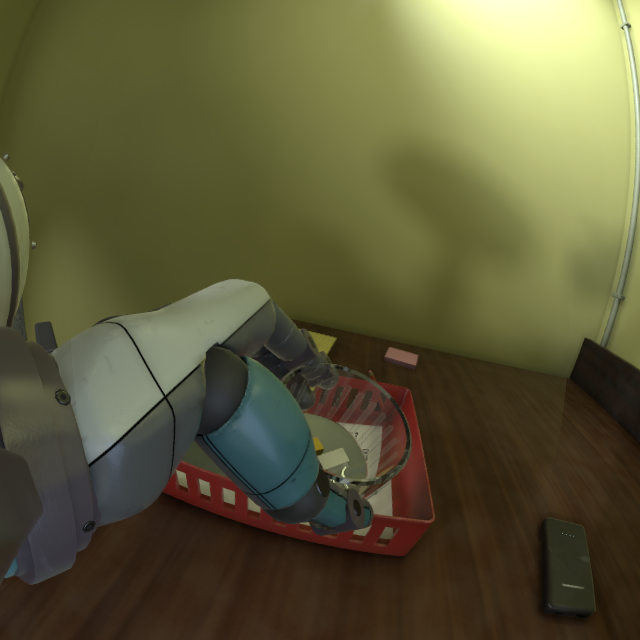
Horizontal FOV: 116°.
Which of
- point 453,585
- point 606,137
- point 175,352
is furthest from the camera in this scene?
point 606,137

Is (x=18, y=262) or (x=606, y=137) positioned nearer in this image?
(x=18, y=262)

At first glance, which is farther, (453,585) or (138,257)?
(138,257)

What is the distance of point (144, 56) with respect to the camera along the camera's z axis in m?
0.735

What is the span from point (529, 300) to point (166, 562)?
981 millimetres

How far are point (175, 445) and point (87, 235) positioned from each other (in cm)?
126.7

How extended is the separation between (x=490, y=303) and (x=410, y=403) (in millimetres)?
547

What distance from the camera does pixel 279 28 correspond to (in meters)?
0.670

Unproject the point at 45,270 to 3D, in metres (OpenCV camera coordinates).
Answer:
(-1.227, -0.221, 1.032)

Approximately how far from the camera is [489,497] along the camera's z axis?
32.4cm

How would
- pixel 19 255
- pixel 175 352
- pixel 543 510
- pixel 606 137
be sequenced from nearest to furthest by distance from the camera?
pixel 175 352
pixel 19 255
pixel 543 510
pixel 606 137

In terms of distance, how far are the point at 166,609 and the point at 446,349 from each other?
87.0 cm

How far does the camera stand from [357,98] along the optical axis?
713 mm

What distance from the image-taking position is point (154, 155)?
835 millimetres

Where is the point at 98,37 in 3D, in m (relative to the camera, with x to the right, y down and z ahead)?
(-0.939, -1.198, 0.715)

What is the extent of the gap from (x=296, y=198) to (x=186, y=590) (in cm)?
84.4

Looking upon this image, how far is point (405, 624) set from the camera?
0.549 ft

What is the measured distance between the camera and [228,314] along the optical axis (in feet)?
0.368

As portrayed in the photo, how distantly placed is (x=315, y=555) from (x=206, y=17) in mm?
1368

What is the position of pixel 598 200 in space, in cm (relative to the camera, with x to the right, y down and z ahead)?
(85.4, -36.6, 65.7)

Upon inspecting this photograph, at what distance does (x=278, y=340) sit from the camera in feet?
0.581

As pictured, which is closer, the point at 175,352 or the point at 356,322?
the point at 175,352

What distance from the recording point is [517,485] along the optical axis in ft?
1.131
